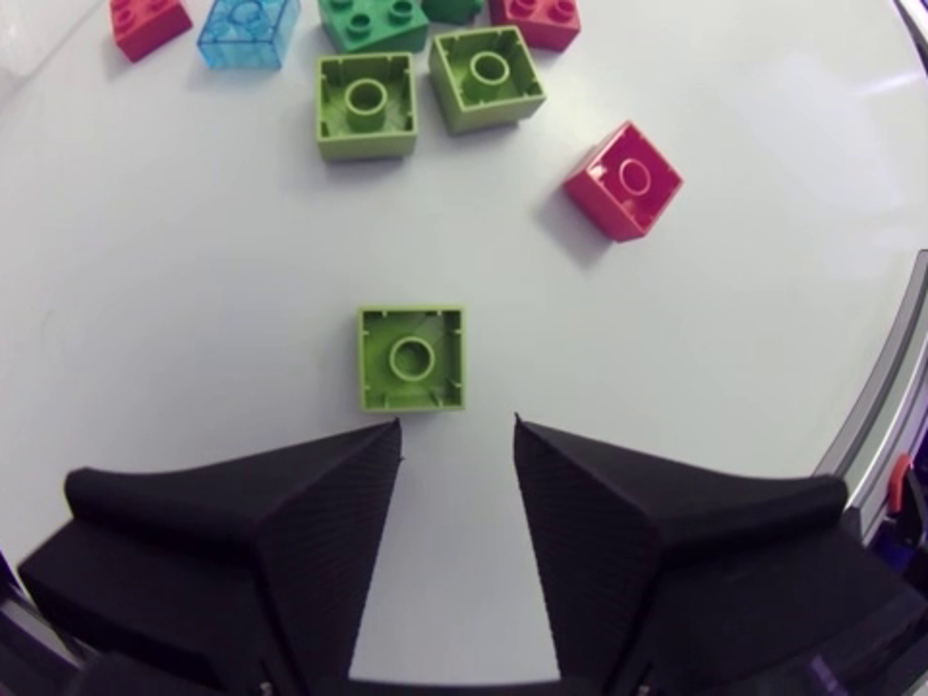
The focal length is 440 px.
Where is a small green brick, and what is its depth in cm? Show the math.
Location: (410, 337)
Edges: (360, 359), (463, 359)
Apparent size = 463 - 360 = 103 px
Physical size ≈ 3.3 cm
Depth = focal length · physical size / apparent size = 440 · 3.3 / 103 = 14.1 cm
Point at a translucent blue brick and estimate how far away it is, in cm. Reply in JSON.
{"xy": [248, 29], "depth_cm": 12.0}
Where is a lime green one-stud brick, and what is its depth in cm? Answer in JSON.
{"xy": [364, 84], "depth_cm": 12.6}
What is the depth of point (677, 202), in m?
0.169
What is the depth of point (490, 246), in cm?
15.4
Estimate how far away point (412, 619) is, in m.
0.151
